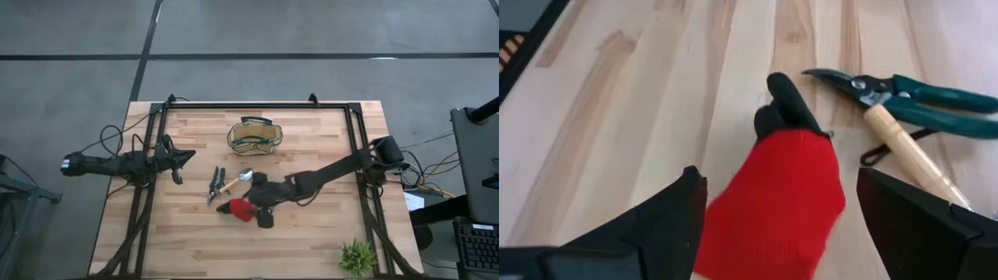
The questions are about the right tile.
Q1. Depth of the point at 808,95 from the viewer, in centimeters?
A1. Along the camera's viewing axis, the point at 808,95 is 25.8 cm out.

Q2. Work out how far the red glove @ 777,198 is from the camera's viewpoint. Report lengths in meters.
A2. Relative to the camera, the red glove @ 777,198 sits at a depth of 0.156 m.

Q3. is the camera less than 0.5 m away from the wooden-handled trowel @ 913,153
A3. yes

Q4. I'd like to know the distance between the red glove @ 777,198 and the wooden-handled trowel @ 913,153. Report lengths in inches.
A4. The vector from the red glove @ 777,198 to the wooden-handled trowel @ 913,153 has a length of 4.6 in.

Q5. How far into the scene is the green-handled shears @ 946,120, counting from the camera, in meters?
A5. Measured from the camera, the green-handled shears @ 946,120 is 0.219 m away.

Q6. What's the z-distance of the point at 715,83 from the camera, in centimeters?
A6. The point at 715,83 is at a depth of 27.0 cm.

